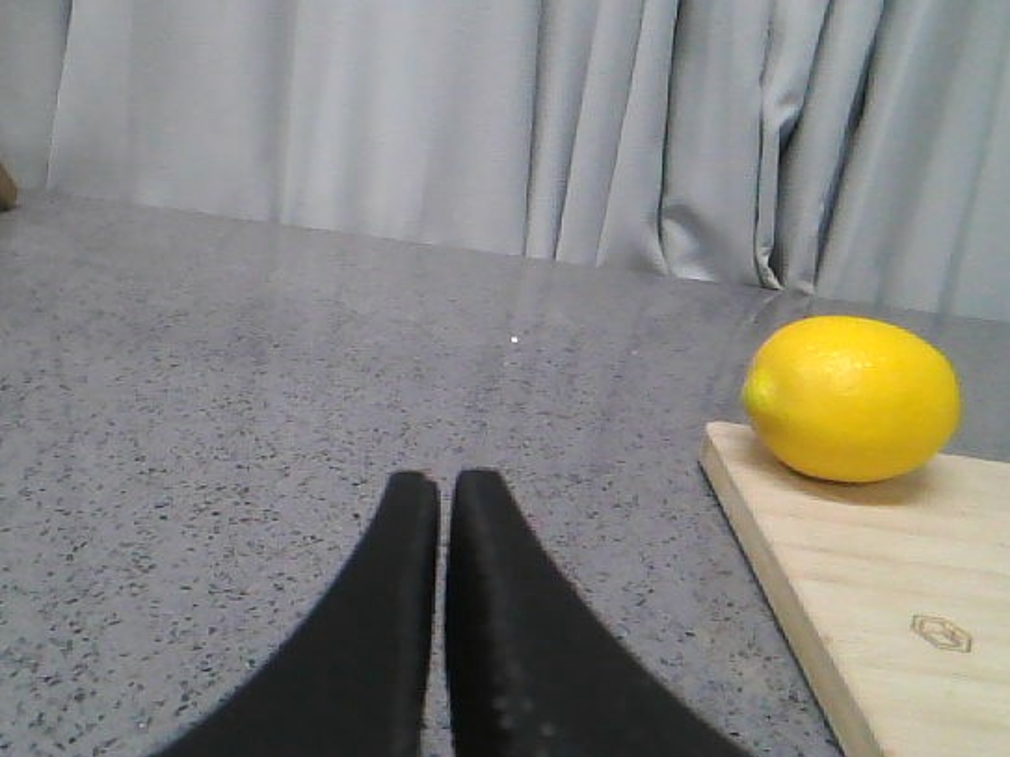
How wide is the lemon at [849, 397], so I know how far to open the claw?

The lemon at [849, 397]: about 7.9 centimetres.

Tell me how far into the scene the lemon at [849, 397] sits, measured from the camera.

Maybe 33.6 centimetres.

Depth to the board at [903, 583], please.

30.1 centimetres from the camera.

